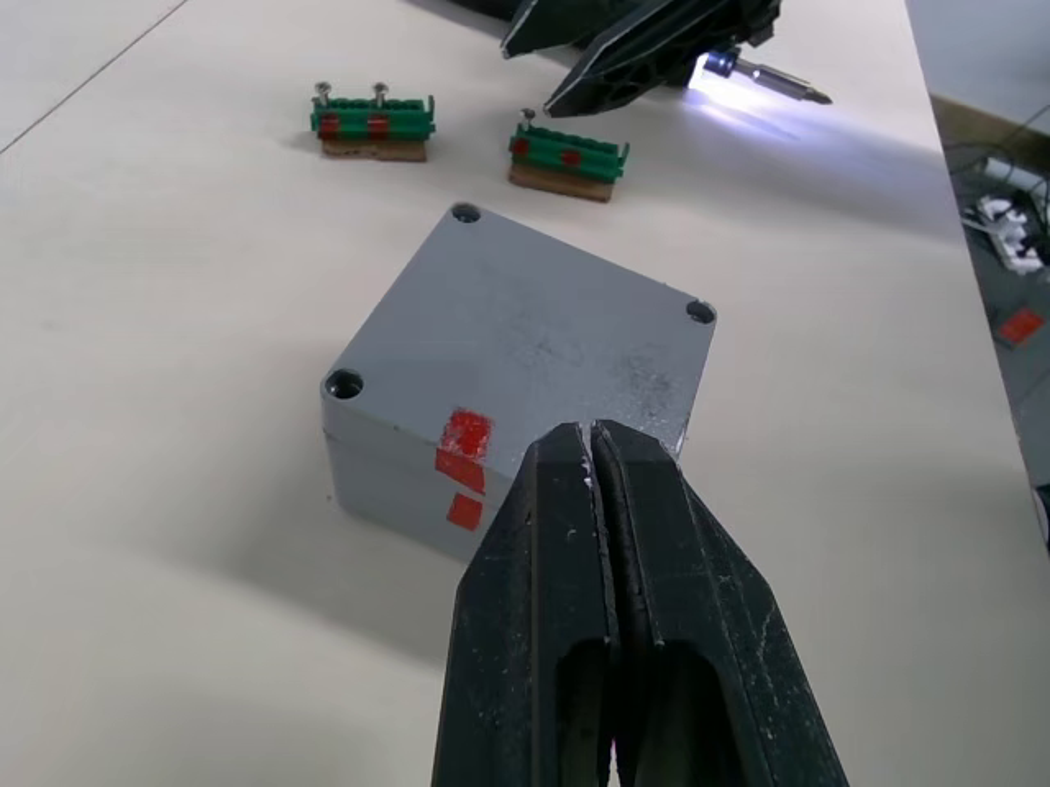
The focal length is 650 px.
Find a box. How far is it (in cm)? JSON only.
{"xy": [394, 466], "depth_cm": 14.6}
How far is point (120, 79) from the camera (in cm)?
26.2
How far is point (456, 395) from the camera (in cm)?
14.3
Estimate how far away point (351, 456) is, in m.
0.15
